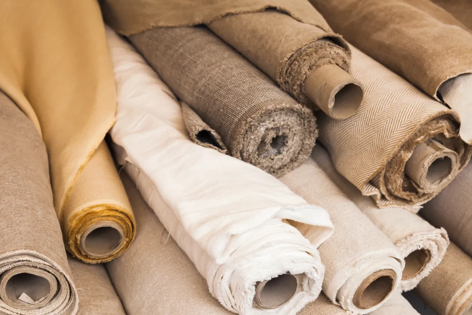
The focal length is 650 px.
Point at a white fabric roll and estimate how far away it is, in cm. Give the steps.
Position in the image: (395, 227)
Edge pixels: (314, 150), (436, 266)
Apparent size = √((436 − 314)² + (266 − 150)²) = 168 px
Real size ≈ 29.6 cm
Distance = focal length × real size ÷ apparent size = 650 × 29.6 ÷ 168 = 114.5 cm
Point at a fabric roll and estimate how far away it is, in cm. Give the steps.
Position in the image: (230, 97)
Edge pixels: (148, 30), (306, 158)
Apparent size = √((306 − 148)² + (158 − 30)²) = 203 px
Real size ≈ 35.9 cm
Distance = focal length × real size ÷ apparent size = 650 × 35.9 ÷ 203 = 115.0 cm
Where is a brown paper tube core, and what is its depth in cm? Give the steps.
Position in the image: (334, 91)
Edge pixels: (309, 75), (358, 107)
Apparent size = √((358 − 309)² + (107 − 75)²) = 59 px
Real size ≈ 9.8 cm
Distance = focal length × real size ÷ apparent size = 650 × 9.8 ÷ 59 = 108.0 cm
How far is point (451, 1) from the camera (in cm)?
148.3
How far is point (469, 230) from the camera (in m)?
1.209
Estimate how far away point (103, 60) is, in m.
1.296
